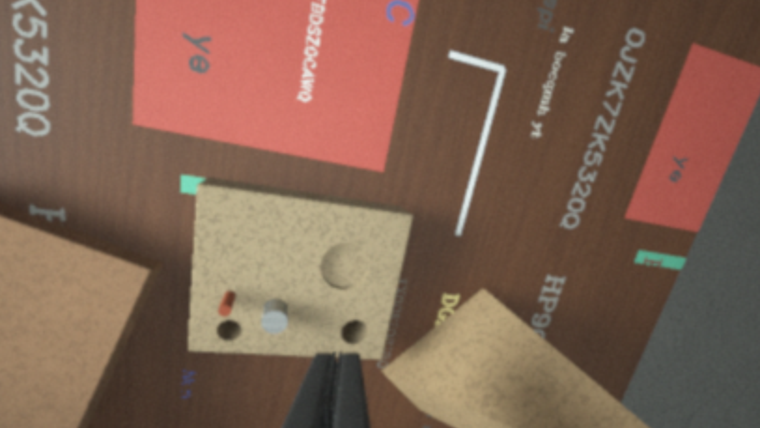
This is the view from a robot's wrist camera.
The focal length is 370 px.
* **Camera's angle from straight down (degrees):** 18
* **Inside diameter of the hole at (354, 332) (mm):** 13
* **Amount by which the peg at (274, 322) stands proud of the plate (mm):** 12
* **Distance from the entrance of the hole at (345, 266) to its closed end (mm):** 3
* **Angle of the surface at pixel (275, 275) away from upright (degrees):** 90
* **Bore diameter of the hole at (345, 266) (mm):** 22
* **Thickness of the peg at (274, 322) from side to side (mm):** 11
